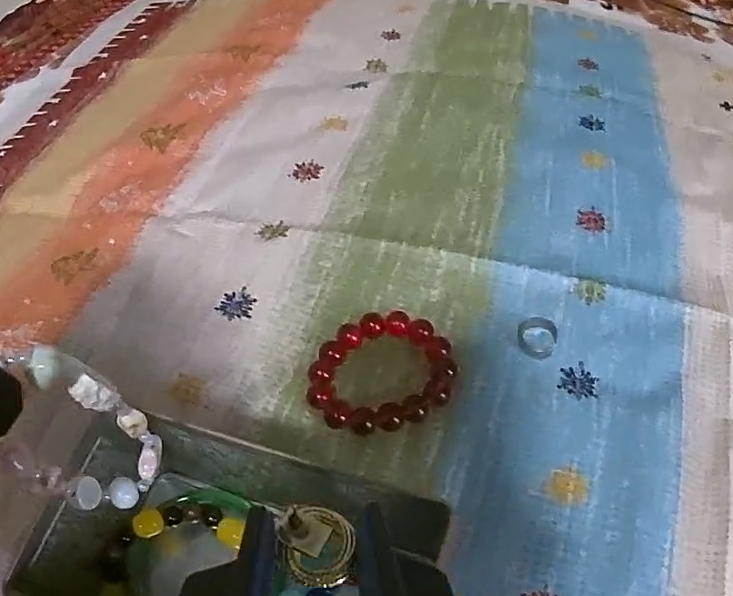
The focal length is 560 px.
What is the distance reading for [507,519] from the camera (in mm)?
226

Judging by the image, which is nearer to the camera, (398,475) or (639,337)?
(398,475)

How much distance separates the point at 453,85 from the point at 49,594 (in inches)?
17.61

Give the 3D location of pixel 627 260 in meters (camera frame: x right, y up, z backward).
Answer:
(0.158, 0.027, -0.314)

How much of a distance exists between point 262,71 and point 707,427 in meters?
0.449

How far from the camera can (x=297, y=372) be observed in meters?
0.281

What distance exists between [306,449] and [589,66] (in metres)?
0.433

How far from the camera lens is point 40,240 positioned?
0.367 metres

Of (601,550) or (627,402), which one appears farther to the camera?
(627,402)

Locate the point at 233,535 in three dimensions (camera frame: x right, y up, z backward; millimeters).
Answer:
(-57, -101, -220)

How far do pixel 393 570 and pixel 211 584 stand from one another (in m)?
0.033

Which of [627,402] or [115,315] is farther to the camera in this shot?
[115,315]

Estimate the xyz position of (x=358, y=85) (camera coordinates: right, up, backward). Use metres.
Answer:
(-0.004, 0.181, -0.451)

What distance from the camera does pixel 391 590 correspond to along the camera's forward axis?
3.30 inches

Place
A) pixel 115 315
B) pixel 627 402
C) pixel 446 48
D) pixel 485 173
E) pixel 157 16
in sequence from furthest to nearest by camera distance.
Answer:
pixel 157 16 → pixel 446 48 → pixel 485 173 → pixel 115 315 → pixel 627 402

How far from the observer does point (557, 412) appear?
25.7cm

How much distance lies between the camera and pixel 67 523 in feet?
0.595

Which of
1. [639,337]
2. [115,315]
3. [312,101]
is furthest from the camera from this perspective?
[312,101]

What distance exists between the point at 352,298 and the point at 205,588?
23.2cm

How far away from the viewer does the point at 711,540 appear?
20.6 centimetres

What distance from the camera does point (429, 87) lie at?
0.443m

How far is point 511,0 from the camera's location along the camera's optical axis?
560 millimetres

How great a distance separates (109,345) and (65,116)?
0.328 meters
